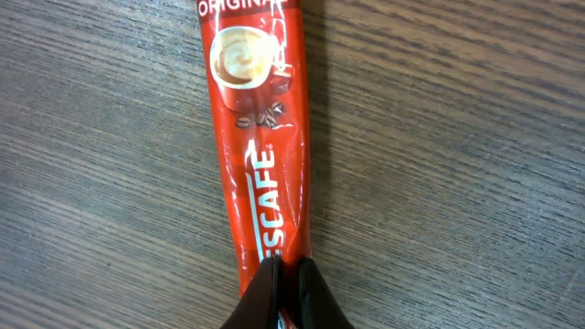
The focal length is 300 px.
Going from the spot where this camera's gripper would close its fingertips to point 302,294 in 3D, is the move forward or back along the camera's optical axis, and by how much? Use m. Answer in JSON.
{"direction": "back", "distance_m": 0.026}

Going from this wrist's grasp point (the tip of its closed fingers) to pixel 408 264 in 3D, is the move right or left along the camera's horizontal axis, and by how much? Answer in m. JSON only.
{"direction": "right", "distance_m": 0.040}

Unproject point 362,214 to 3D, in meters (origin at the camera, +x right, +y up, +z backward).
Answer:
(0.024, -0.017, -0.097)

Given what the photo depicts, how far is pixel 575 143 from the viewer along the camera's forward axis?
0.274 feet

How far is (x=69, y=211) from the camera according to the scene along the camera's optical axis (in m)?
0.115

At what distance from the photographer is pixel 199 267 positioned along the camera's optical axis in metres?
0.111

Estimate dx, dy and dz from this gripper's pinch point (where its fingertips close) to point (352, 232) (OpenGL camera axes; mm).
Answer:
(21, 12, -4)

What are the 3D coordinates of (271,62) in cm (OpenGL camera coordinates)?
(-0.5, 2.7, -8.0)

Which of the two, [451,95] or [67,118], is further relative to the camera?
[67,118]

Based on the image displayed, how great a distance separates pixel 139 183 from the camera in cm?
10.7

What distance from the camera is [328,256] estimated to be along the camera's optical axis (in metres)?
0.102

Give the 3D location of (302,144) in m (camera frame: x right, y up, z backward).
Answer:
(0.004, 0.005, -0.085)

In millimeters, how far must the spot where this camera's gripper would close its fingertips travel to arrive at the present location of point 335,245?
18

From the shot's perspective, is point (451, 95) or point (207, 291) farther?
point (207, 291)

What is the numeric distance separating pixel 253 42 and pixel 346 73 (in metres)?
0.029

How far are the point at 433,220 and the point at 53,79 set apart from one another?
139mm

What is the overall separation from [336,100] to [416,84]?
0.023 m

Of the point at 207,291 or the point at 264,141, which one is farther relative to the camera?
the point at 207,291

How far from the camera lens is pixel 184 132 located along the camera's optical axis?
101mm

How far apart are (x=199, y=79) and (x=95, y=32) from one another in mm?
39

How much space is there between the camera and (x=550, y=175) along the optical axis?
0.282 ft

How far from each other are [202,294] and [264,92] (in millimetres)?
81

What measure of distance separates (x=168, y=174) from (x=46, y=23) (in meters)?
0.066

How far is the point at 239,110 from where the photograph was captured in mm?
84

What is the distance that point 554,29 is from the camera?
7.9cm
